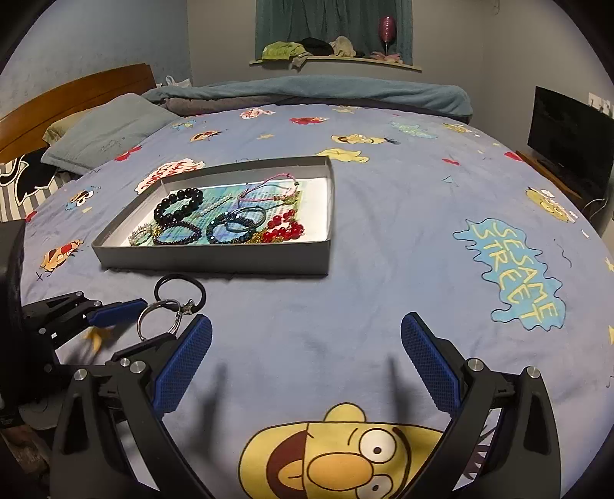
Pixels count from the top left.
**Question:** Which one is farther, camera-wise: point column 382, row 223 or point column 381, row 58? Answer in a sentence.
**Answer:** Looking at point column 382, row 223 and point column 381, row 58, the one further back is point column 381, row 58.

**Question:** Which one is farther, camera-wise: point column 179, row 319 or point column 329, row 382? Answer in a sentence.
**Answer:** Looking at point column 179, row 319 and point column 329, row 382, the one further back is point column 179, row 319.

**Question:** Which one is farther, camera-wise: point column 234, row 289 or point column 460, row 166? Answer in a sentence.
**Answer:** Looking at point column 234, row 289 and point column 460, row 166, the one further back is point column 460, row 166.

